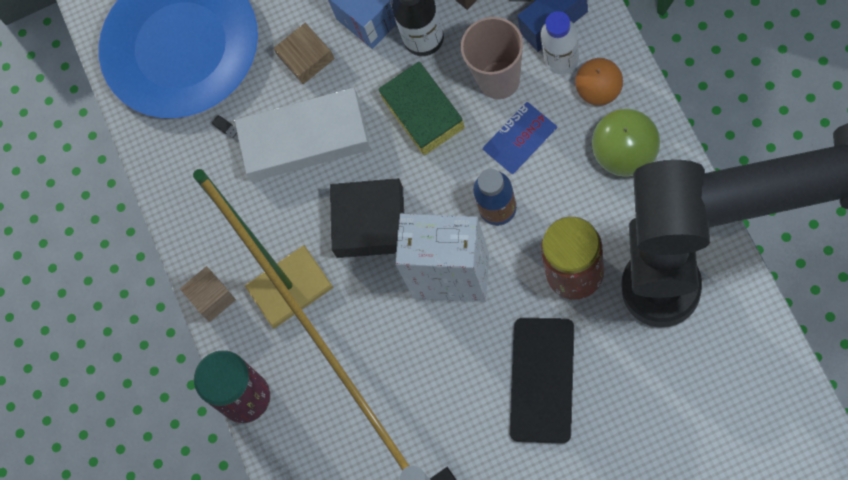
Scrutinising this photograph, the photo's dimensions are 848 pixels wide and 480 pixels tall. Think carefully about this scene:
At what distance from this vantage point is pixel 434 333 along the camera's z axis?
1933 millimetres

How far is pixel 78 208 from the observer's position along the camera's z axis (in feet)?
10.06

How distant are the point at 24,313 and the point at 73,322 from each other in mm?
101

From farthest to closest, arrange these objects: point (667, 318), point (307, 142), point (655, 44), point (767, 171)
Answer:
1. point (655, 44)
2. point (307, 142)
3. point (667, 318)
4. point (767, 171)

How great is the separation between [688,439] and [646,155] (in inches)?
13.56

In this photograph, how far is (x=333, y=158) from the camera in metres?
2.01

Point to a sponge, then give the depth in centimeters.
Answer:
[421,108], 198.6 centimeters

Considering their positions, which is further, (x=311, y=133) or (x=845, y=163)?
(x=311, y=133)

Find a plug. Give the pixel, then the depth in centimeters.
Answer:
(224, 126), 204.3 centimeters

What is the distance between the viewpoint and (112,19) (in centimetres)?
210.2

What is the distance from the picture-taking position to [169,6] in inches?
83.00

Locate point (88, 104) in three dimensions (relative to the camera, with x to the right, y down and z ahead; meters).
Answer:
(-0.670, -0.271, 3.129)

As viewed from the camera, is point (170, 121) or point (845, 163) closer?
point (845, 163)

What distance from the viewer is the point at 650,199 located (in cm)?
158.0

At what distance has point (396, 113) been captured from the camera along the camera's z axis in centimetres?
198.8

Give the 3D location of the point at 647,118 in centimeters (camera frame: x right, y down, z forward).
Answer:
(27.3, -14.8, 191.3)

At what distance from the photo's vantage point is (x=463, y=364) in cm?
191.6

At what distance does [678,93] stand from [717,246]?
3.611 ft

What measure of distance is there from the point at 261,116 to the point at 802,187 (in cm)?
72.7
